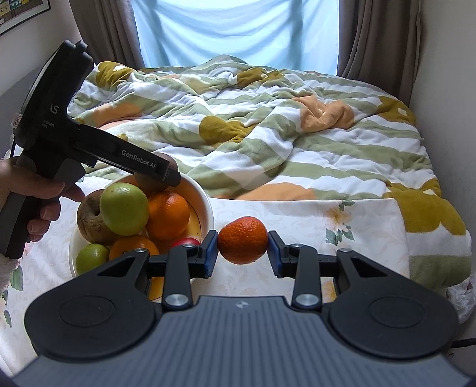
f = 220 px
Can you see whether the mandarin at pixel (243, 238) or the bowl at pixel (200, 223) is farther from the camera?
The bowl sits farther back.

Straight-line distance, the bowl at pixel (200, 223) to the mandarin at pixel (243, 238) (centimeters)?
That's roughly 13.6 centimeters.

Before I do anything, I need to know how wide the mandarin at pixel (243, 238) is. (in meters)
Best guess: 0.030 meters.

